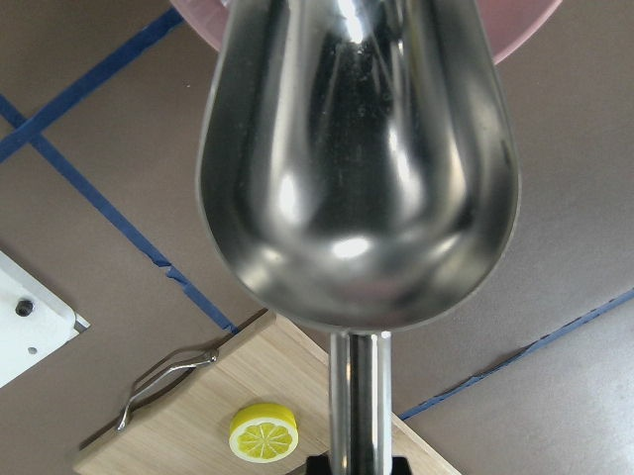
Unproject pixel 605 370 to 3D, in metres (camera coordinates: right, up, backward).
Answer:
(0.290, -0.136, -0.460)

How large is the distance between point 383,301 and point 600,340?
1.342 ft

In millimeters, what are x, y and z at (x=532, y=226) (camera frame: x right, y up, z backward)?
(171, 8, -366)

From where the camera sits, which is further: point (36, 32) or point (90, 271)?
point (90, 271)

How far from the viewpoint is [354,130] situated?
0.133 meters

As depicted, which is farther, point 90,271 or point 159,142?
point 90,271

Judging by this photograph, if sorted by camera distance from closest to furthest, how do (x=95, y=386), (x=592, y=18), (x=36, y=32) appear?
(x=36, y=32) → (x=592, y=18) → (x=95, y=386)

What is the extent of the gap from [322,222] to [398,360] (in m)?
0.317

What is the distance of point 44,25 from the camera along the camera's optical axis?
259 millimetres

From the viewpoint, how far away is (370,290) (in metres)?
0.129

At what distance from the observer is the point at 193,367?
0.383m

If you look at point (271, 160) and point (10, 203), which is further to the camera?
point (10, 203)

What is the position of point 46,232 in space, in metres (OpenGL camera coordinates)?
(-0.189, 0.003, -0.318)

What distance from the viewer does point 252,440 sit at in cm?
39.5

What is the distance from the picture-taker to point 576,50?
0.304 m

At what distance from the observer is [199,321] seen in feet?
1.209

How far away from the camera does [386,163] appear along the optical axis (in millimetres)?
133

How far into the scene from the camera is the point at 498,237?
0.142 metres

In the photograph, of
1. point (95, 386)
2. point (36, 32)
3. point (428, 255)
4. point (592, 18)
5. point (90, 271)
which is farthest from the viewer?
point (95, 386)

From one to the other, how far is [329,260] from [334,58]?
0.196ft

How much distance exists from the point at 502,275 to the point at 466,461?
24.3 cm

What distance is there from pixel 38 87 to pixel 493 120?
0.263 meters

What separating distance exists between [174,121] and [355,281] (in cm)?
21.2
